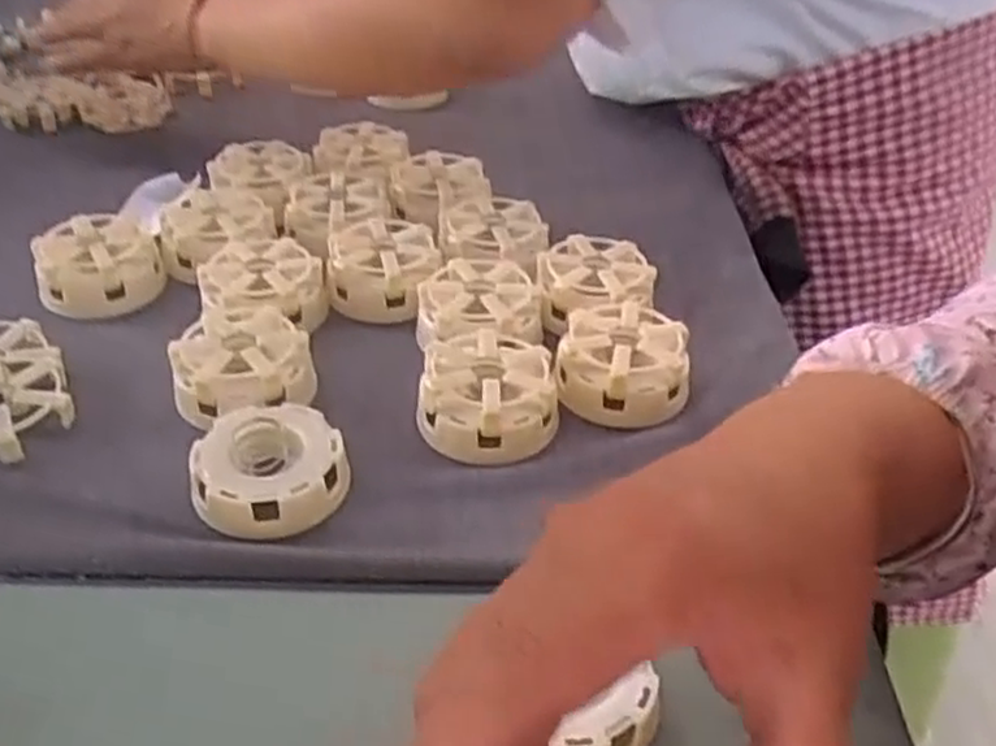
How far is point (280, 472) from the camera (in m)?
0.397
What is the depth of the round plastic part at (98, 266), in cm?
53.9
